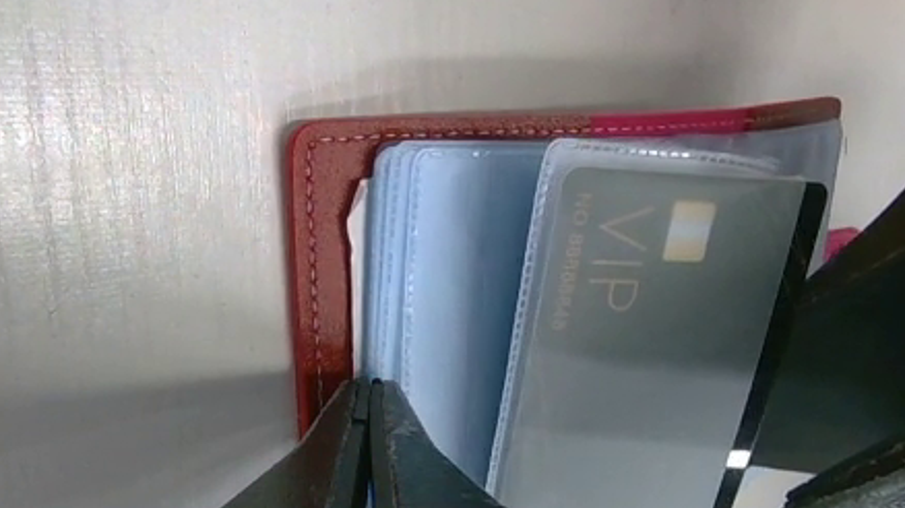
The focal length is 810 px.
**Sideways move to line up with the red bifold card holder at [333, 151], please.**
0.5 cm left

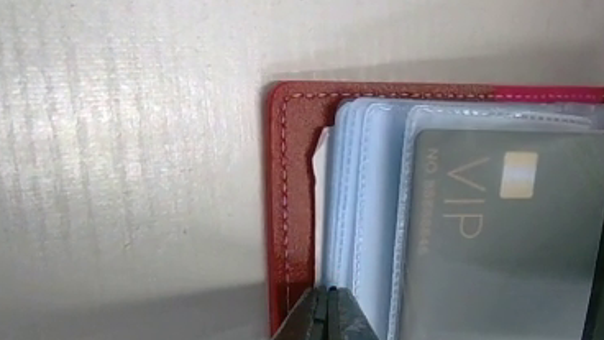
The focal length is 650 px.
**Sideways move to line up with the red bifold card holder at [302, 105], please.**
0.5 cm left

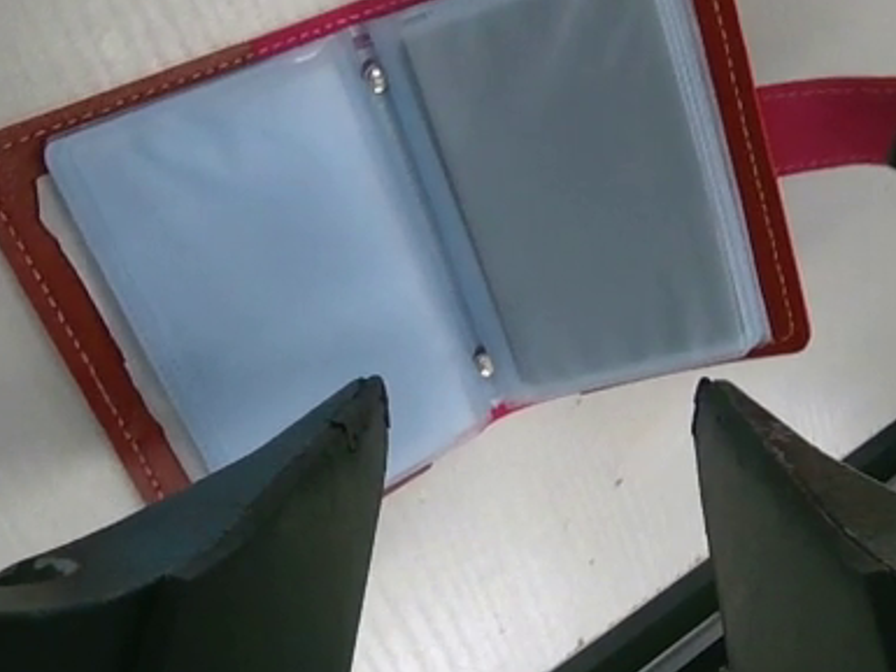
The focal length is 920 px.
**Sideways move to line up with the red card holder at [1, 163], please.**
9.7 cm left

